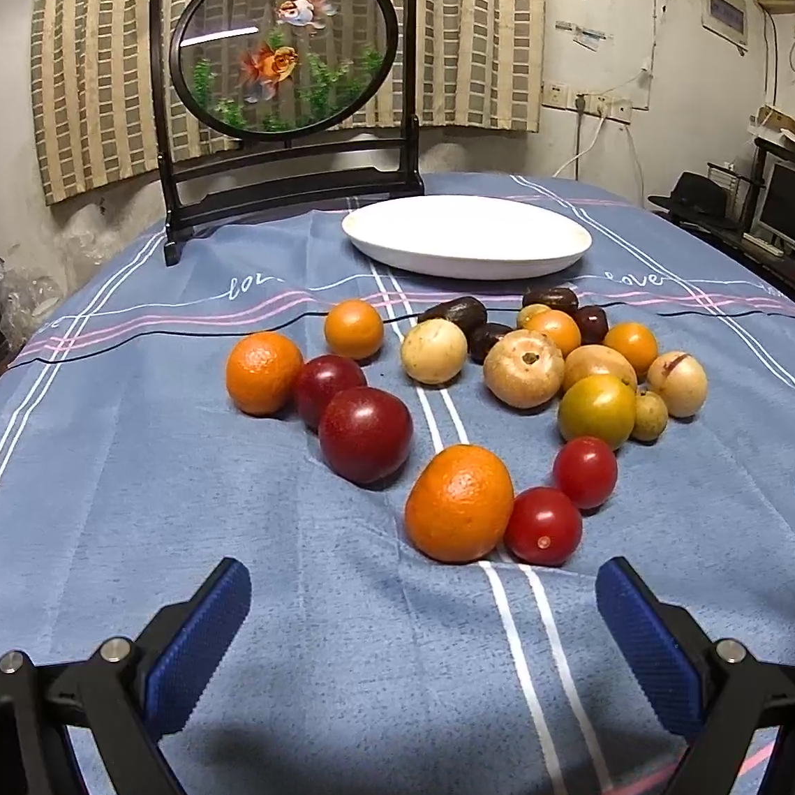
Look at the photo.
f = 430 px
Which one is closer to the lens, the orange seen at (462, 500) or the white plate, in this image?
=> The orange.
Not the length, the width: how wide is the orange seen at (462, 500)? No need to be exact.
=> About 4 cm.
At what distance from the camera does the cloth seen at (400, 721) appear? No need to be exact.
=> About 12 cm.
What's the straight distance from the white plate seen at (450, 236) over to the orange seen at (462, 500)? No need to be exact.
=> About 39 cm.
